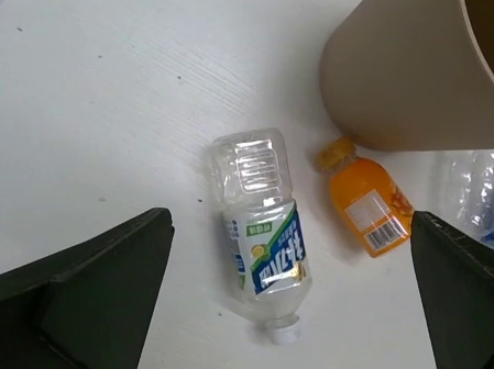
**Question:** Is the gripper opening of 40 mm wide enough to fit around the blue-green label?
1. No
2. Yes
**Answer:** 1.

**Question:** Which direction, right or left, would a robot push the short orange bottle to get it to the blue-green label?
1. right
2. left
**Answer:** 2.

